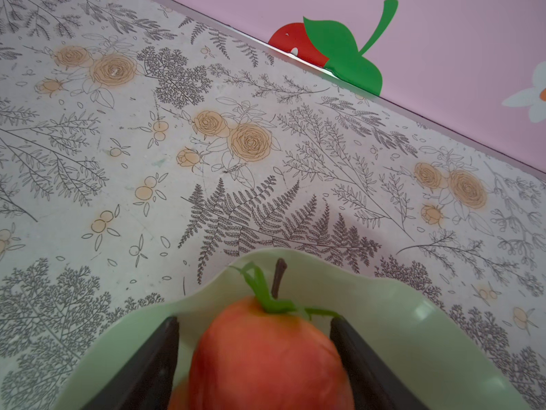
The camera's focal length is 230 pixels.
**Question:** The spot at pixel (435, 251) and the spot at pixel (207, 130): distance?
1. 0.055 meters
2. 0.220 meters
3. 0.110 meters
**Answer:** 2.

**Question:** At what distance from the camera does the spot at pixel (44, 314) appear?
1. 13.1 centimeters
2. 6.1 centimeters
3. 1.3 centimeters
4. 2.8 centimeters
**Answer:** 1.

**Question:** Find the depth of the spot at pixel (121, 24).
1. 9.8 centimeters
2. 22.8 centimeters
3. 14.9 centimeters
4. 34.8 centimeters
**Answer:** 2.

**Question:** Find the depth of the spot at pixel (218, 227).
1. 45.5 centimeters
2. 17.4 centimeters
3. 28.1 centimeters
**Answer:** 2.

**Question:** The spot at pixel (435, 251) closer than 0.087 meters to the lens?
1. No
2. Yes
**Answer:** 1.

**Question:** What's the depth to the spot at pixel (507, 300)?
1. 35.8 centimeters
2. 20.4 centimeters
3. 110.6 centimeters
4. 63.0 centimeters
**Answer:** 2.

